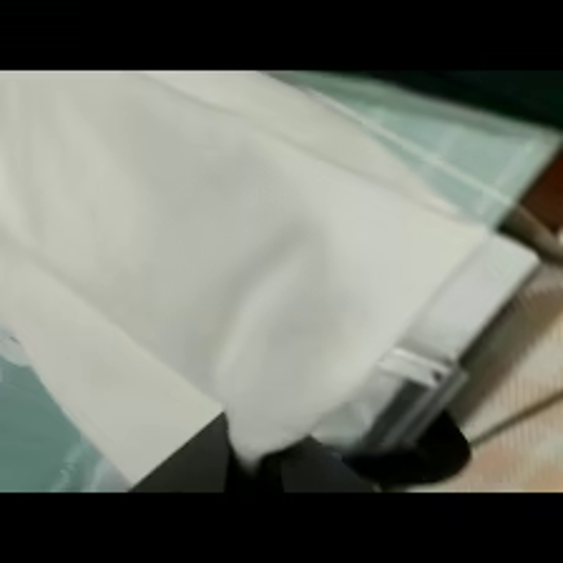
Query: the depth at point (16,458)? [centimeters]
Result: about 44.7 centimeters
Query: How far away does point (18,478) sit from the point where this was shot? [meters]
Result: about 0.454 meters
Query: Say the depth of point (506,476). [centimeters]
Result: about 52.6 centimeters
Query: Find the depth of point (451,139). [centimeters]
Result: about 38.9 centimeters
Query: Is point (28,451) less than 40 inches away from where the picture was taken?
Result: yep
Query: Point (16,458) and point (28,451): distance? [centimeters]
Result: about 1.2 centimeters
